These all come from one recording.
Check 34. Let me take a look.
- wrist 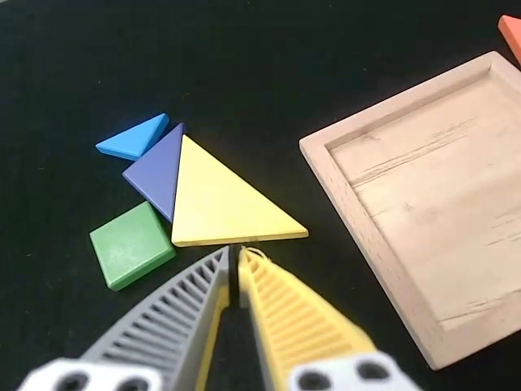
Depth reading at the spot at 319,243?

17.0 cm.

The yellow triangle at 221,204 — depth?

18.1 cm.

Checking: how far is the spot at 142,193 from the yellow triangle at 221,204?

4.6 cm.

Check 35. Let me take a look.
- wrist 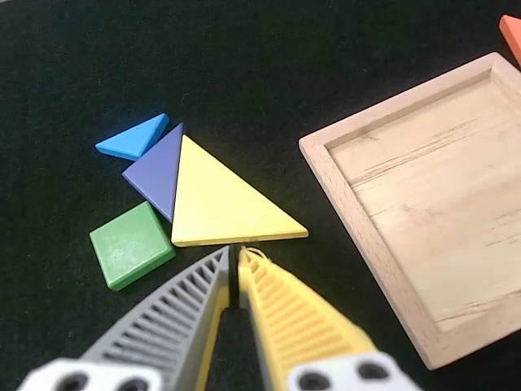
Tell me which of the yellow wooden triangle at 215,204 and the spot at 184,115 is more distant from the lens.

The spot at 184,115.

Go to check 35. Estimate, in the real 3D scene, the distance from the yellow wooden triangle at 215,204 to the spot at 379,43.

13.7 cm.

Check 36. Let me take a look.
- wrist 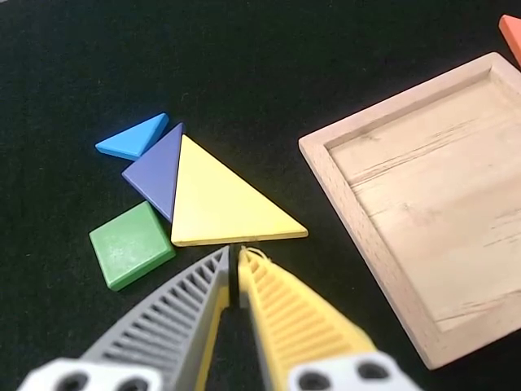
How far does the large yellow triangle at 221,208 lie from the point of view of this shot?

18.1 cm.

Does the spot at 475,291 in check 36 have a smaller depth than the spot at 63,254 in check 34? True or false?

True.

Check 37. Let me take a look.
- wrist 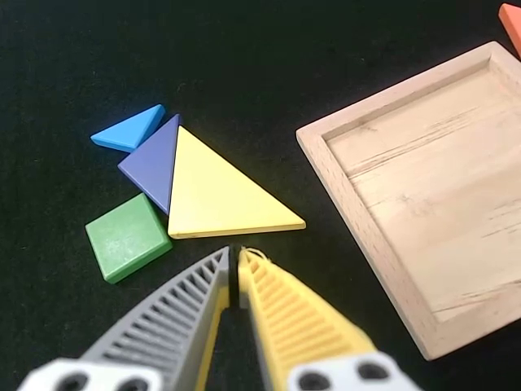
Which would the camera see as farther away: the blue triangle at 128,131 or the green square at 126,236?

The blue triangle.

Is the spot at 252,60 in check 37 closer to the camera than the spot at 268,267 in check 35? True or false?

False.

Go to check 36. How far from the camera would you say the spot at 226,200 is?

18.2 cm.

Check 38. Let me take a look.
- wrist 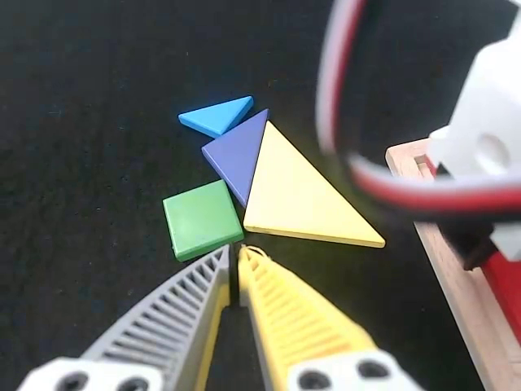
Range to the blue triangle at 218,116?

21.4 cm.

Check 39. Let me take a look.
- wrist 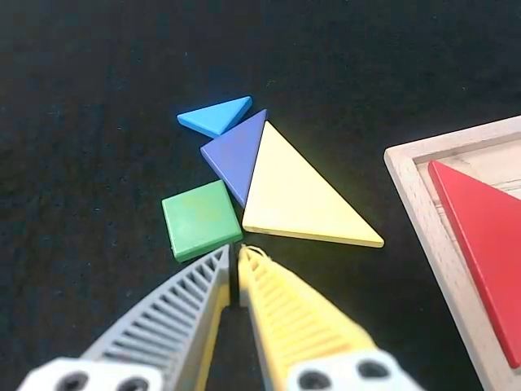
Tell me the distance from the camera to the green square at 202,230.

17.9 cm.

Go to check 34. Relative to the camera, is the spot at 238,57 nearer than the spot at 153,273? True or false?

False.

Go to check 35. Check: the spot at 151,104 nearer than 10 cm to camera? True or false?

False.

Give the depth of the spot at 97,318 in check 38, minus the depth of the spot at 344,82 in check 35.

-3.6 cm.

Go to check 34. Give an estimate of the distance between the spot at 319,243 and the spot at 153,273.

8.1 cm.

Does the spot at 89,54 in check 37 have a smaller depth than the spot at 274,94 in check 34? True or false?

False.

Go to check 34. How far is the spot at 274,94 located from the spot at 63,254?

14.5 cm.

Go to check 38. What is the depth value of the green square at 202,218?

18.2 cm.

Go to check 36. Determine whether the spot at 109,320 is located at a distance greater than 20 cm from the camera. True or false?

False.

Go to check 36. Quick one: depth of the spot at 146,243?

17.9 cm.

